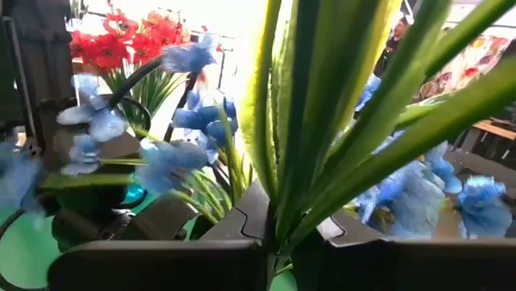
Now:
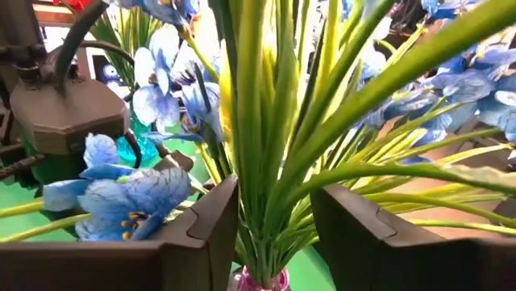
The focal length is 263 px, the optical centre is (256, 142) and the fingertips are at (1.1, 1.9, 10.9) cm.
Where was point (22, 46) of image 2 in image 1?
[60, 98]
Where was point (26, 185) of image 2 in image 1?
[48, 214]
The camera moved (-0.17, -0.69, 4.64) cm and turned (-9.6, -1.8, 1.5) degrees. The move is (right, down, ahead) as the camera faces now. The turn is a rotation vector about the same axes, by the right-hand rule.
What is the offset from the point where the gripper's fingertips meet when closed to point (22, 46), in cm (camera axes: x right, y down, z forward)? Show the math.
In image 1: (60, 98)
Lens distortion: small
With the camera's turn undone = (60, 98) rotated by (9.6, 1.8, -1.5) degrees = (63, 58)
Disparity in x = 63 − 22 = 41 px
Pixels from centre = 63 − 256 = -193 px
Depth = (focal length × move right − pixels from centre × move ahead) ÷ disparity = (263 × (-0.17) − (-193) × 4.64) ÷ 41 = (-44.71 − (-895.52)) ÷ 41 = 850.81 ÷ 41 = 20.8 cm
Right of the camera ≈ -18.8 cm
Down from the camera ≈ -7.7 cm
From the fingertips = (right, down, depth) − fingertips = (-18.8, -7.7, 20.8) − (1.1, 1.9, 10.9) = (-19.9, -9.6, 9.9) cm
Between the fingers? no
